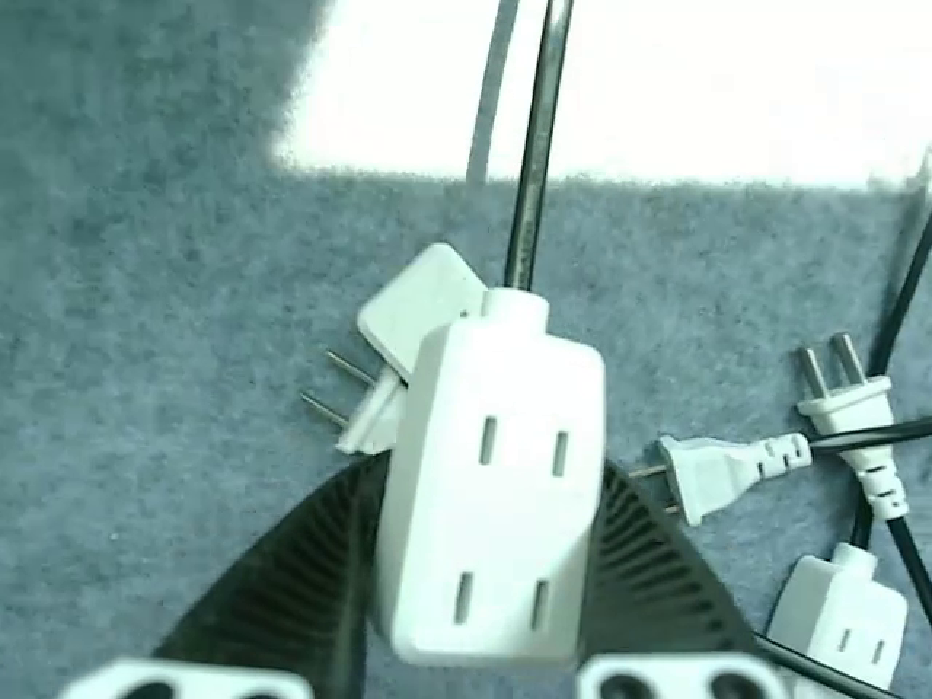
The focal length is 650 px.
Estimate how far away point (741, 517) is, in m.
0.206
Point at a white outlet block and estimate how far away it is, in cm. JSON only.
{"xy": [495, 554], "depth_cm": 9.9}
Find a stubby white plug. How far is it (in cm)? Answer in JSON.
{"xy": [415, 312], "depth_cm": 16.6}
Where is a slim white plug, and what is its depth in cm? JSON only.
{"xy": [721, 469], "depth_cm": 19.2}
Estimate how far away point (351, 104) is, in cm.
17.5
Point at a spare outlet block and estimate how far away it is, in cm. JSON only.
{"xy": [845, 631], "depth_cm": 19.3}
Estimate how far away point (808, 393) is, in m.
0.206
